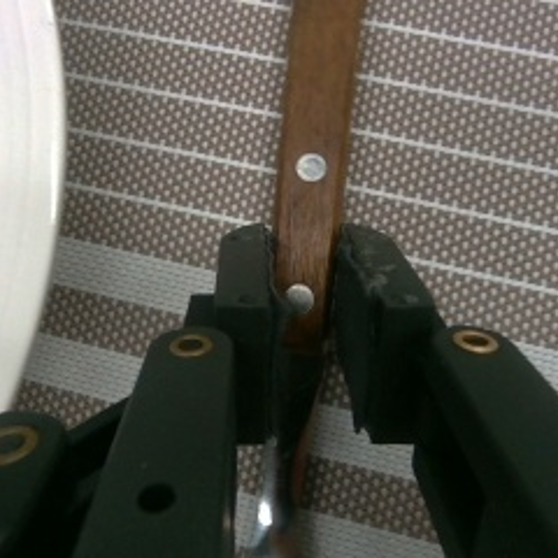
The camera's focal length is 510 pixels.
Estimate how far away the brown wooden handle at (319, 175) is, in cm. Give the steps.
True size ~ 1.2 cm
Edges: (279, 171), (344, 178)
Apparent size = sqrt((344 - 279)**2 + (178 - 171)**2) = 65 px
Depth = focal length * true size / apparent size = 510 * 1.2 / 65 = 9.4 cm
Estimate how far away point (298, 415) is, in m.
0.101
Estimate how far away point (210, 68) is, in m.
0.119
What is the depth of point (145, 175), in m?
0.118
